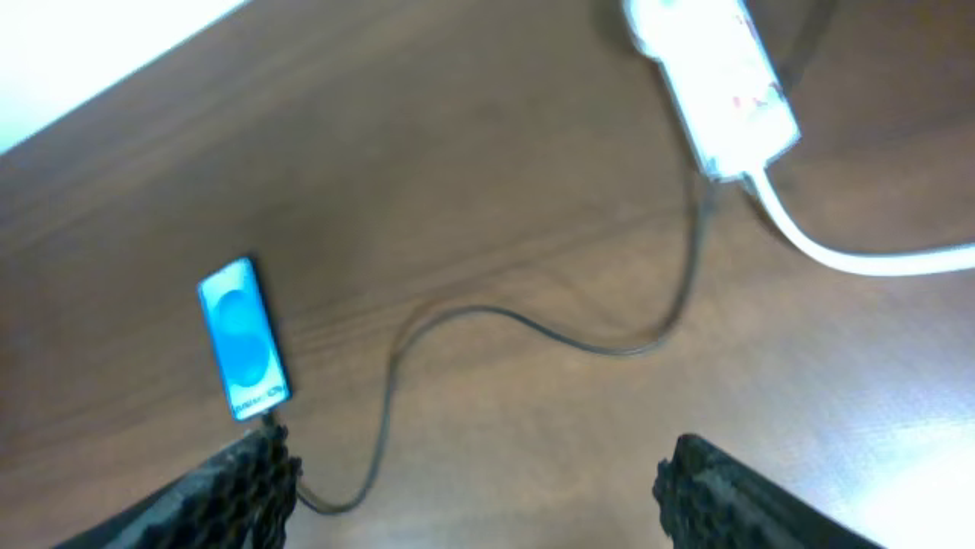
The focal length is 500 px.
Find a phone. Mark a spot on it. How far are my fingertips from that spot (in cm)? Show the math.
Where the fingertips would meet: at (482, 454), depth: about 9.5 cm
Phone: at (241, 336), depth: about 50.5 cm
Forward = object depth - fingertip depth = 50.5 - 9.5 = 41.0 cm
Right of the fingertips: about -24.8 cm
Down from the fingertips: about 3.0 cm
Straight-line distance = sqrt(forward^2 + right^2 + down^2) = sqrt(41.0^2 + (-24.8)^2 + 3.0^2) = 48.0 cm
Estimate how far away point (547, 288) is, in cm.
41.8
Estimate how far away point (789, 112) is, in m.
0.374
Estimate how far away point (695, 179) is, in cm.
39.2
